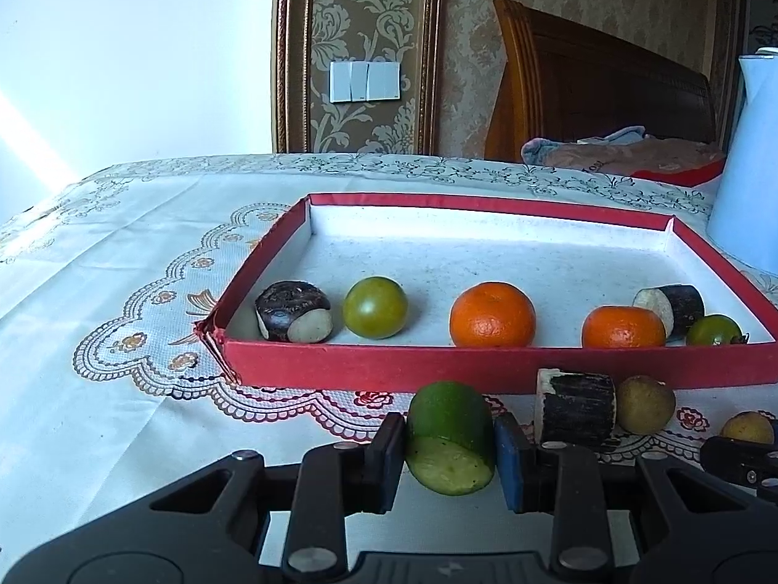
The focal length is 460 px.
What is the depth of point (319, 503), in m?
0.077
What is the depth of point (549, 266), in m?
0.337
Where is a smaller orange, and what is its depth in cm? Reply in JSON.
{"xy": [609, 327], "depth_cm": 21.8}
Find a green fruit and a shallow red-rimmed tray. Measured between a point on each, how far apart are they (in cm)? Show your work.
Green fruit: at (377, 307), depth ≈ 23.3 cm
Shallow red-rimmed tray: at (575, 260), depth ≈ 34.8 cm
Gap across the image ≈ 14.0 cm
Depth gap = 34.8 − 23.3 = 11.5 cm
Straight-line distance = √(gap across the image² + depth gap²) = √(14.0² + 11.5²) = 18.1 cm
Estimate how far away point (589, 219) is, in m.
0.368
